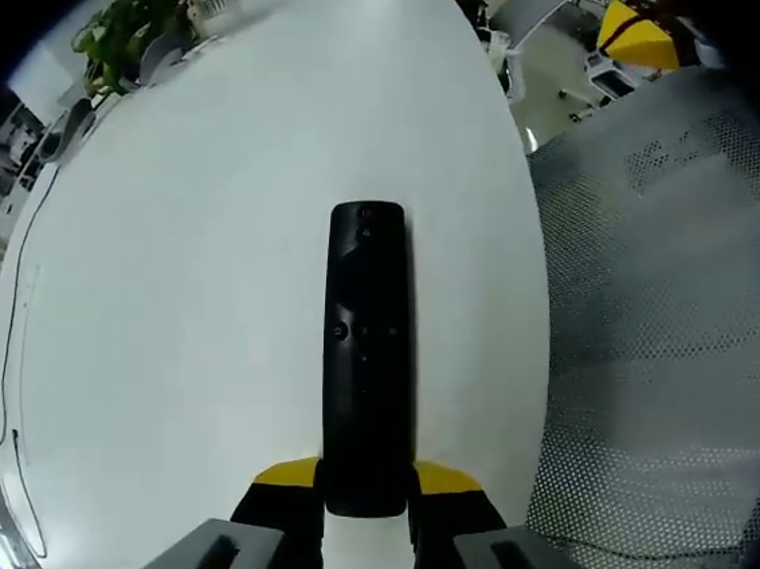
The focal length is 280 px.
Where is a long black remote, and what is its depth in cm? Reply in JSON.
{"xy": [367, 352], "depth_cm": 11.4}
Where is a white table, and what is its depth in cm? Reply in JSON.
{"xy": [195, 273], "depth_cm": 14.9}
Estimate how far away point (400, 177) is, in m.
0.154
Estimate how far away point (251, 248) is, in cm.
14.9
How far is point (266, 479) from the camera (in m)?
0.080
